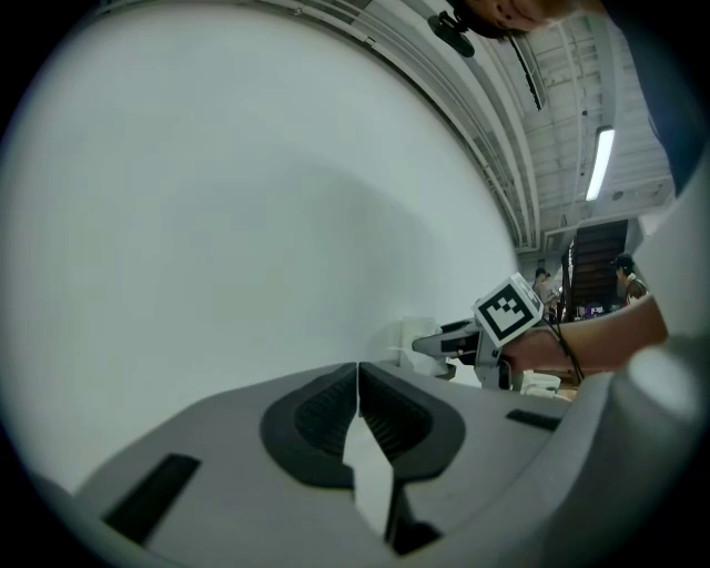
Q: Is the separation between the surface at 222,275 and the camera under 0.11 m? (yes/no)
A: No.
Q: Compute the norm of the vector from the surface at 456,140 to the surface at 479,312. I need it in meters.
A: 1.299
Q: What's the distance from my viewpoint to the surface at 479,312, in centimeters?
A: 18.1
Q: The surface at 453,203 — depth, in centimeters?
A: 54.5
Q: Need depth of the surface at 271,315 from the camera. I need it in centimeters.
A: 19.2
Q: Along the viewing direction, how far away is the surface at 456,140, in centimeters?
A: 81.7
